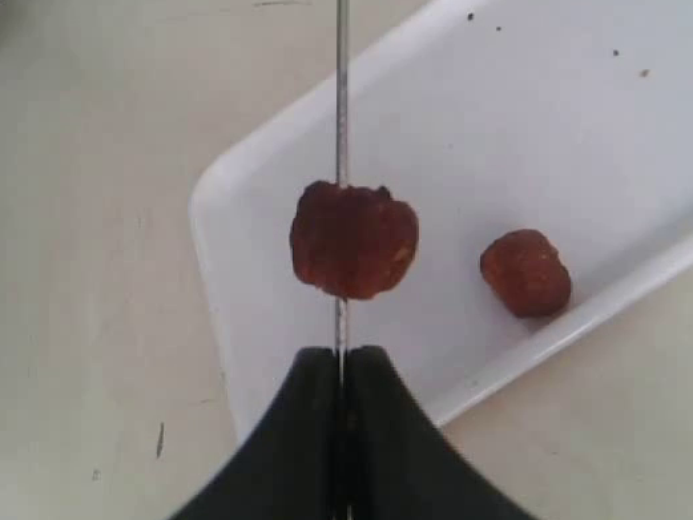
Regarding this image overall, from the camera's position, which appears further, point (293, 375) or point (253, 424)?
point (253, 424)

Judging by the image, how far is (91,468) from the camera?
0.881 feet

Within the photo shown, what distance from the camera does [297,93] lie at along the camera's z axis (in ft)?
1.168

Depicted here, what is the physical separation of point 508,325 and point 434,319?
2.6cm

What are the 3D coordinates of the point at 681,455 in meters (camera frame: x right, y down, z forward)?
(0.080, 0.047, 0.164)

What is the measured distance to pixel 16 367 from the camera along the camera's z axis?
1.118 feet

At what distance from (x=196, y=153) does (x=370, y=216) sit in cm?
27.9

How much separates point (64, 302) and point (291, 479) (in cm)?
31.2

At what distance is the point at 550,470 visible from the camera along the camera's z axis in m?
0.178

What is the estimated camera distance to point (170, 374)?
0.905 feet

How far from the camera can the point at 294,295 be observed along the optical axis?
0.262m

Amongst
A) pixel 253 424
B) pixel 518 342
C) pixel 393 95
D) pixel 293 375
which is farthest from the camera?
pixel 393 95

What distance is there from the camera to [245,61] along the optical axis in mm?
413

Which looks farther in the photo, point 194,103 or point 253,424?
point 194,103

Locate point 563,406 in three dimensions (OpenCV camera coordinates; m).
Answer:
(0.059, 0.040, 0.185)

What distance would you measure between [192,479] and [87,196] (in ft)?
0.789

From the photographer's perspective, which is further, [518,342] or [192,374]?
[192,374]

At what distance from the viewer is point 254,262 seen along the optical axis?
0.943 feet

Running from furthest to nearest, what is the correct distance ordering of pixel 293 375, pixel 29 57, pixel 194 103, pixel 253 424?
pixel 29 57 > pixel 194 103 > pixel 253 424 > pixel 293 375

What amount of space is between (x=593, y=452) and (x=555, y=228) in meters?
0.073

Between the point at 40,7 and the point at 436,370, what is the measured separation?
804 millimetres

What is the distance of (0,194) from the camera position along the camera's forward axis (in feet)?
1.616

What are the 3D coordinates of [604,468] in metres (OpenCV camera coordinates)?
(0.065, 0.052, 0.171)
